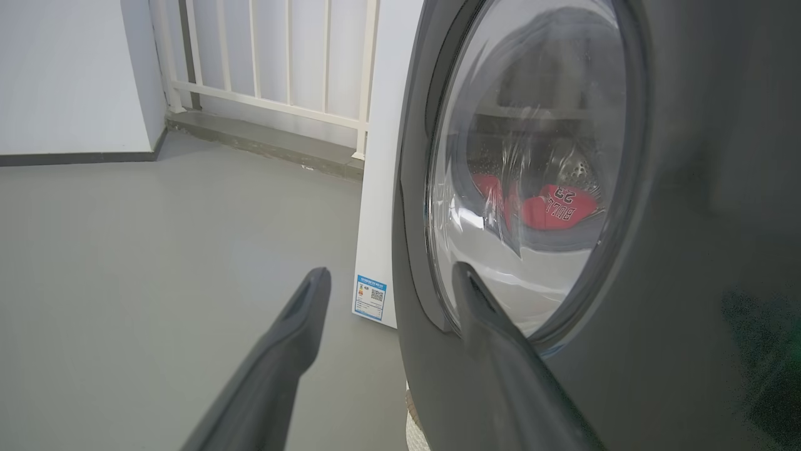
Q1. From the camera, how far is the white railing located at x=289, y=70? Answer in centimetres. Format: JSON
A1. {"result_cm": 117.8}

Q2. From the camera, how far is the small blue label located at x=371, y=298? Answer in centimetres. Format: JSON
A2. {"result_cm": 62.6}

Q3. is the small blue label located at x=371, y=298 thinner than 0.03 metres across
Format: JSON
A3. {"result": false}

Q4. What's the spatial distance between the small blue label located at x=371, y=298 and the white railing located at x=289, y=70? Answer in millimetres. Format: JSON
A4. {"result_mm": 999}

